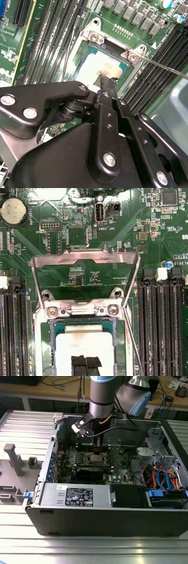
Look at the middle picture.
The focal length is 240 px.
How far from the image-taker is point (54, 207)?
0.184 meters

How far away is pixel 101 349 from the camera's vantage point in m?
0.182

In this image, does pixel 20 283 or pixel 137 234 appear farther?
pixel 137 234

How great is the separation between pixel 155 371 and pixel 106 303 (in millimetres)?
66

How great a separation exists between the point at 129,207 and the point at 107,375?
0.129 metres

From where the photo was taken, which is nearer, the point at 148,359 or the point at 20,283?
the point at 20,283

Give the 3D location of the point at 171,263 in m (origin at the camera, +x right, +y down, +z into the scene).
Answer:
(0.059, -0.014, 0.187)

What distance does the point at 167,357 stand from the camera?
19.3 cm

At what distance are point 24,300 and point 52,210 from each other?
7.4 cm

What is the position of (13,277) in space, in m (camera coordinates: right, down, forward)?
(-0.059, -0.003, 0.169)

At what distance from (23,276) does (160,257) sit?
109 millimetres

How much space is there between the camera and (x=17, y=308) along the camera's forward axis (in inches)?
7.14

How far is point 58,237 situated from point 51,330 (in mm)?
73

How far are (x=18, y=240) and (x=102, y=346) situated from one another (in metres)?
0.104

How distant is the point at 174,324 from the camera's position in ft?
0.629

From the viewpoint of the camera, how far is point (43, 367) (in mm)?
185

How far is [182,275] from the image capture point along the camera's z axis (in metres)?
0.191

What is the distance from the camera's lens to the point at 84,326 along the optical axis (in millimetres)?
183

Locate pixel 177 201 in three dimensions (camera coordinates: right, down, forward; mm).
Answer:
(66, -64, 194)

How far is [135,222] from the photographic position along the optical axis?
19.1cm
